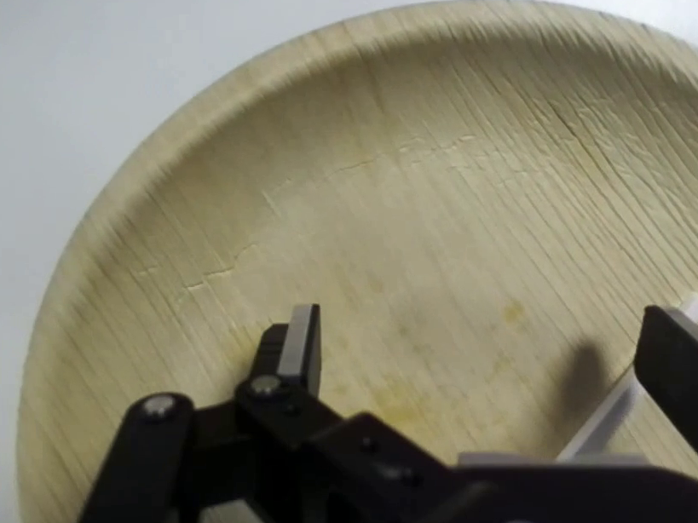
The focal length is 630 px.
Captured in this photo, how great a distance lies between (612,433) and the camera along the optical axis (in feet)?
0.599

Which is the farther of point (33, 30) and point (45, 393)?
point (33, 30)

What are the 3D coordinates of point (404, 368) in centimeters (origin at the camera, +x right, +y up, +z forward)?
(1.7, -3.2, 18.6)

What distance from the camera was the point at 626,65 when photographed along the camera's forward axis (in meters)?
0.162

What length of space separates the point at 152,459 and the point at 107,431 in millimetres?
99

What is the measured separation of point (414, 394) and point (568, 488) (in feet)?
0.305

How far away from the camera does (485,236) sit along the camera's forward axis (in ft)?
0.598

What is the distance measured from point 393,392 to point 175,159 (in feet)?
0.297

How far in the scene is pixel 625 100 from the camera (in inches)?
6.64

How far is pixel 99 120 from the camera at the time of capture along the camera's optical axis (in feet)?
0.647

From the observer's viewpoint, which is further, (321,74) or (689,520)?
(321,74)

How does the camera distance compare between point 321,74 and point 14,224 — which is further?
point 14,224

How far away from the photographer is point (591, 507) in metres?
0.091

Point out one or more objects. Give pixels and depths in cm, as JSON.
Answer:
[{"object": "white plastic spoon", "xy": [604, 426], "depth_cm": 18.3}, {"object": "round pale wooden plate", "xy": [422, 221], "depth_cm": 18.3}]

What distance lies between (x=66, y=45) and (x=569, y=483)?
188mm

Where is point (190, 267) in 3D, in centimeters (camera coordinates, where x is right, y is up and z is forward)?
(-4.5, -0.2, 18.0)

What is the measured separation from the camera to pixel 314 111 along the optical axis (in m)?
0.170

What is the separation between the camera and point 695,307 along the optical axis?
17.6 cm
